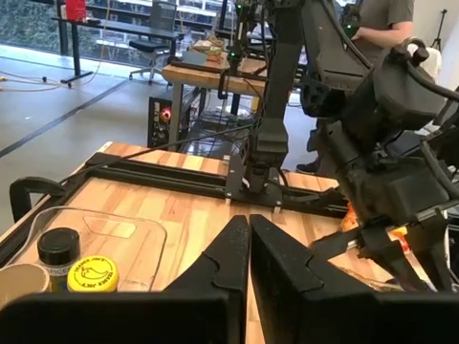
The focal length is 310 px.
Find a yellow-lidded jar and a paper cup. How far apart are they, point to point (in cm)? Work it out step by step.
Yellow-lidded jar: at (94, 272), depth ≈ 31.4 cm
Paper cup: at (20, 280), depth ≈ 30.0 cm
Difference across the image ≈ 6.7 cm
Depth difference = 31.4 - 30.0 = 1.4 cm
Total distance = sqrt(difference across the image^2 + depth difference^2) = sqrt(6.7^2 + 1.4^2) = 6.8 cm
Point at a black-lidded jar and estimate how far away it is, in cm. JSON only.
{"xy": [58, 240], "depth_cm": 35.4}
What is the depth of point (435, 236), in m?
0.29
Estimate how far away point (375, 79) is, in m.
0.27
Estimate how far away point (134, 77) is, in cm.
481.0
